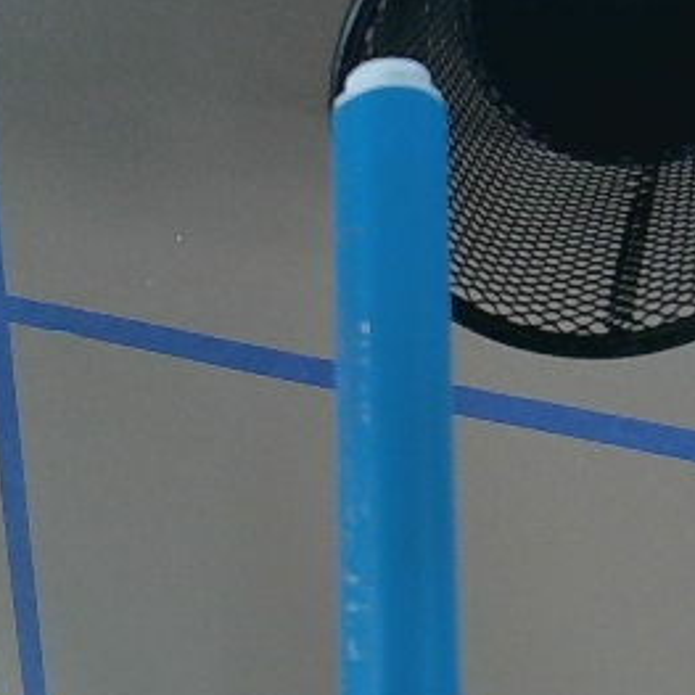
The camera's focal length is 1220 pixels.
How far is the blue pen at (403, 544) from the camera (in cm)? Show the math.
Actual size ≈ 1.4 cm
Endpoints: (340, 545), (451, 544)
Apparent size = √((451 - 340)² + (545 - 544)²) = 111 px
Distance = focal length · actual size / apparent size = 1220 · 1.4 / 111 = 15.4 cm
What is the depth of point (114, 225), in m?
0.365
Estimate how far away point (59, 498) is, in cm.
43.1
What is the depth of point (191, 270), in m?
0.365
